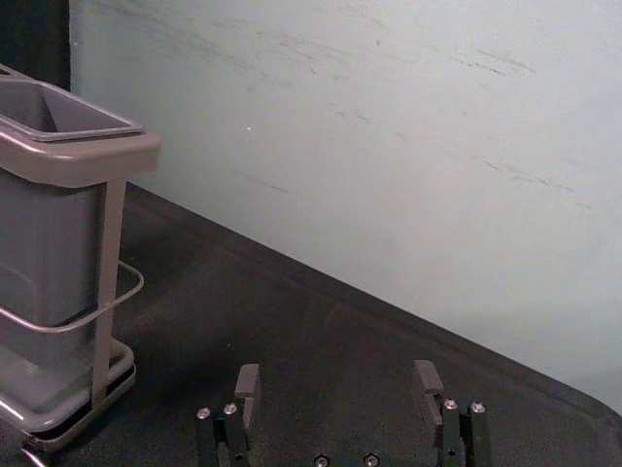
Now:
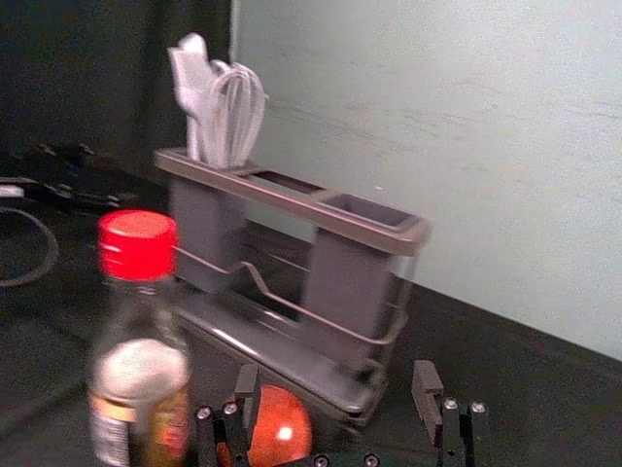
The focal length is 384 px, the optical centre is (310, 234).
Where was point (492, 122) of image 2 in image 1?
[373, 61]
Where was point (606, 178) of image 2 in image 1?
[480, 139]
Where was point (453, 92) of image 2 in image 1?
[334, 20]
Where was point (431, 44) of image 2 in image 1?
out of view
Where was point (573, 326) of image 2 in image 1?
[435, 292]
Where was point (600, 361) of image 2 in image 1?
[437, 337]
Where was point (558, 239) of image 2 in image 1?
[429, 202]
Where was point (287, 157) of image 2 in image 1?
[142, 80]
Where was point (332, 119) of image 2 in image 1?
[196, 36]
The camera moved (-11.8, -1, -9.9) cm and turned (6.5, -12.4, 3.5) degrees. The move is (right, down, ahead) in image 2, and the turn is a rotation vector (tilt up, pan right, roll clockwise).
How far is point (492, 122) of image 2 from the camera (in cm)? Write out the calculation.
In image 1: (373, 61)
Lens distortion: small
Corrected for the turn = (373, 61) rotated by (-6.5, 12.4, -3.5) degrees = (448, 97)
Parallax in x = 448 - 492 = -44 px
Pixels from centre = 448 - 310 = 138 px
Depth = (focal length · move right - pixels from centre · move ahead) / parallax = (384 · (-11.8) - 138 · (-9.9)) / (-44) = (-4531.2 - (-1366.2)) / (-44) = -3165 / (-44) = 71.9 cm
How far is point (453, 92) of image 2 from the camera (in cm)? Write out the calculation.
In image 1: (334, 20)
Lens distortion: small
Corrected for the turn = (334, 20) rotated by (-6.5, 12.4, -3.5) degrees = (404, 65)
Parallax in x = 404 - 453 = -49 px
Pixels from centre = 404 - 310 = 94 px
Depth = (focal length · move right - pixels from centre · move ahead) / parallax = (384 · (-11.8) - 94 · (-9.9)) / (-49) = (-4531.2 - (-930.6)) / (-49) = -3600.6 / (-49) = 73.5 cm
